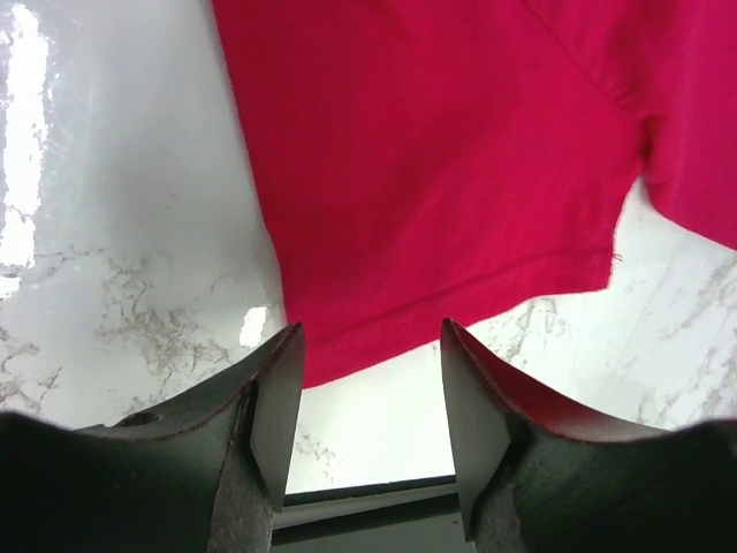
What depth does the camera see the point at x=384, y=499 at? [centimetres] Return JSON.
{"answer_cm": 23.5}
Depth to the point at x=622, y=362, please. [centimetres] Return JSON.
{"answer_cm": 28.4}
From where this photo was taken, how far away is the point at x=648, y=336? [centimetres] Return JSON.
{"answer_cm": 28.5}
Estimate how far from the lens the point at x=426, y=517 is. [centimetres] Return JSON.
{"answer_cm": 25.7}
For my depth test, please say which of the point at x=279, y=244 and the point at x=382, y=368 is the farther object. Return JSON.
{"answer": "point at x=382, y=368"}
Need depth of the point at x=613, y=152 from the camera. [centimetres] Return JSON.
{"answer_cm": 19.6}
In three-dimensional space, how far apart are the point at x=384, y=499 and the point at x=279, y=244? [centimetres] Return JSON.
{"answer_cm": 15.6}
